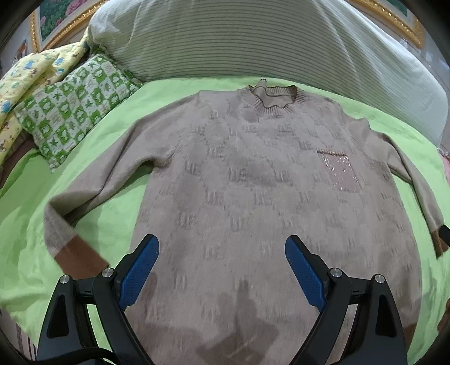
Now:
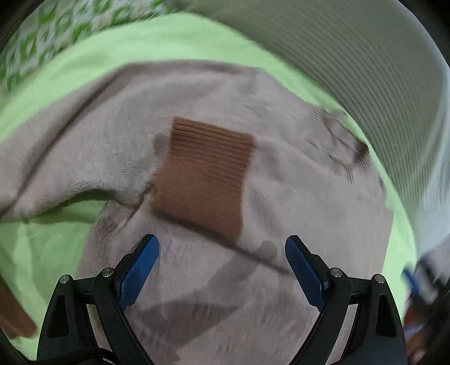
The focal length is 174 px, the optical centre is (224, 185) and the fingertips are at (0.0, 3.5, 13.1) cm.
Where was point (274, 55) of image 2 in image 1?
[208, 77]
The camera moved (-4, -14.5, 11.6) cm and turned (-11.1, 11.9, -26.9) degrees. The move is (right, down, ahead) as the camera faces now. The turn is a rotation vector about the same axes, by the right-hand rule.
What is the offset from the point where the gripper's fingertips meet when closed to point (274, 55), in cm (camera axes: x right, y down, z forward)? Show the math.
Match in image 1: (208, 77)
Lens distortion: too large to triangulate
Depth ≈ 19.4 cm
Right of the camera ≈ 7.4 cm
Down from the camera ≈ -19.0 cm
From the fingertips = (right, down, depth) − fingertips = (7.4, -19.0, 19.4) − (0.0, 3.5, 13.1) = (7.4, -22.5, 6.3) cm
Is that point where the fingertips would close? no
